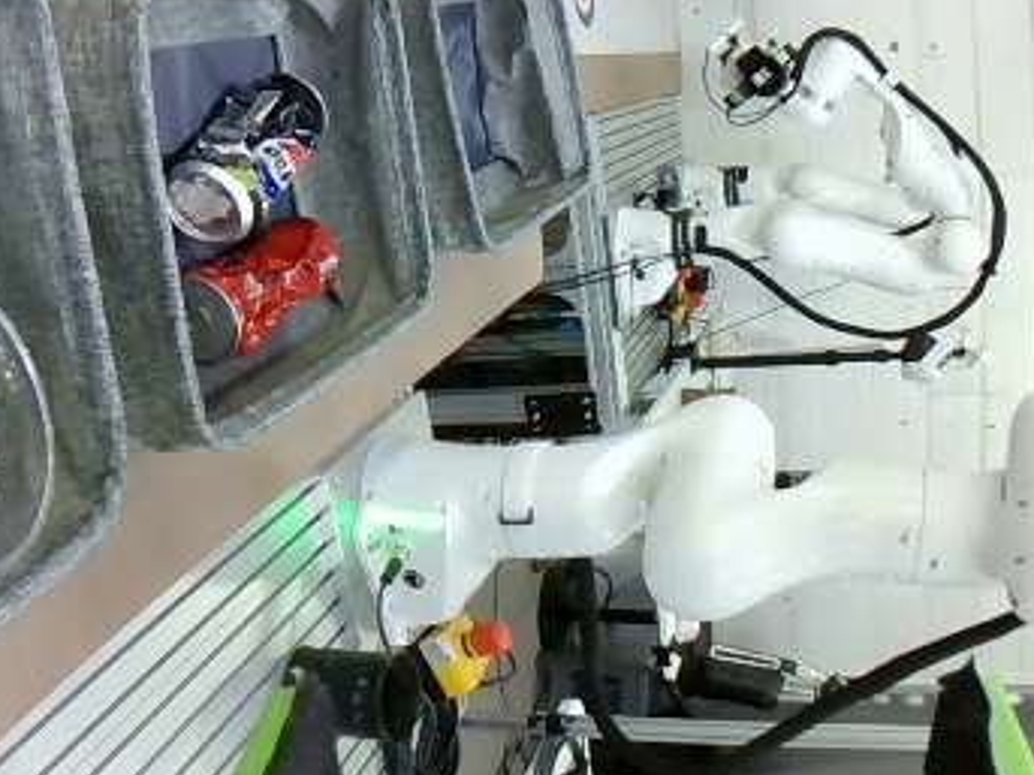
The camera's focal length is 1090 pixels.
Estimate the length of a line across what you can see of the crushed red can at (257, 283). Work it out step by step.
Actual size ≈ 4.3 cm
Edges: (242, 254), (279, 323)
Size in the image = √((279 − 242)² + (323 − 254)²) = 78 px
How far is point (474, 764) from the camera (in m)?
1.301
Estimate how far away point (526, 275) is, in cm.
114.5
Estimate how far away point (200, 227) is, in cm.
54.7
